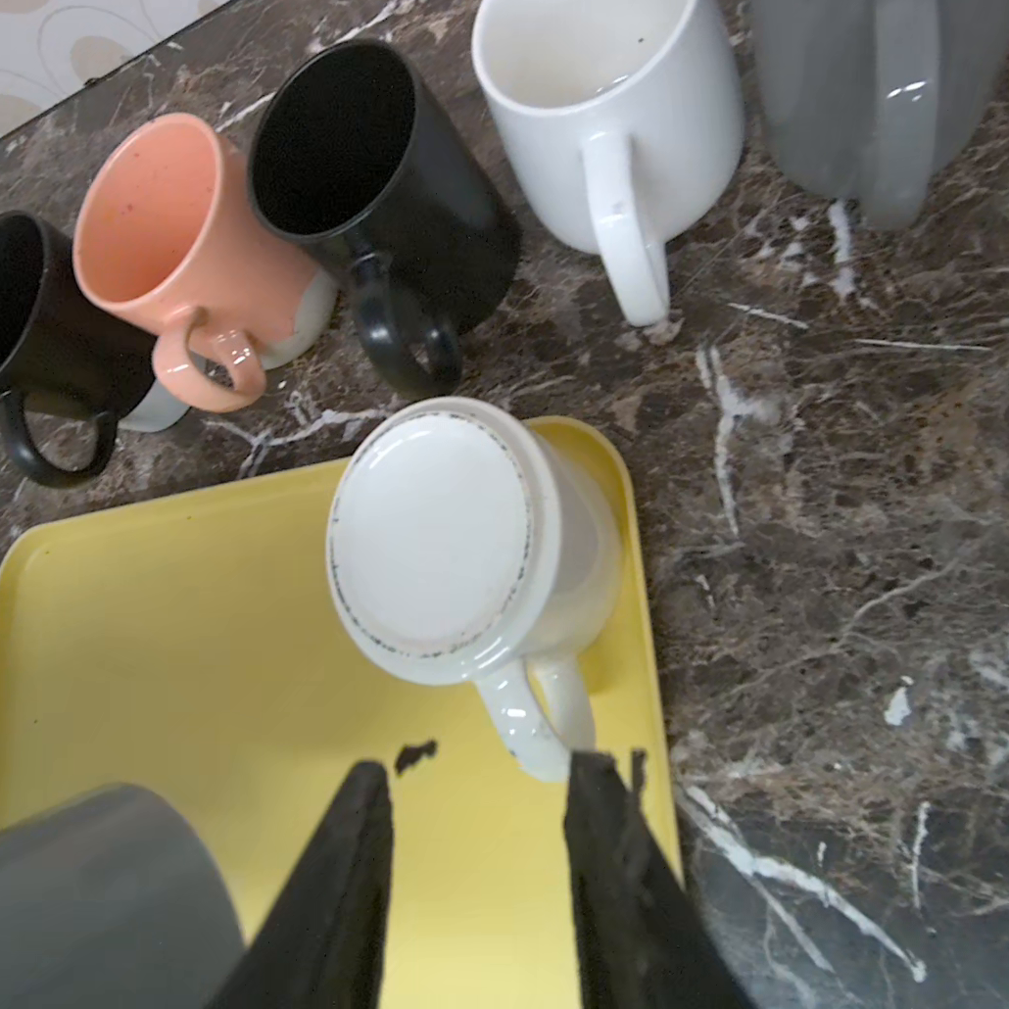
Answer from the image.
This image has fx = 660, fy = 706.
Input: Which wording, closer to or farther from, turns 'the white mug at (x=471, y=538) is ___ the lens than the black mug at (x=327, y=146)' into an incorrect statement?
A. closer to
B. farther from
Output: B
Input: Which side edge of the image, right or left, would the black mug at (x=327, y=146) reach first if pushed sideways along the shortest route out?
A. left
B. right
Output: A
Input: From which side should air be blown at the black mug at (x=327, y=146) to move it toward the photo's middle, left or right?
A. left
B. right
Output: A
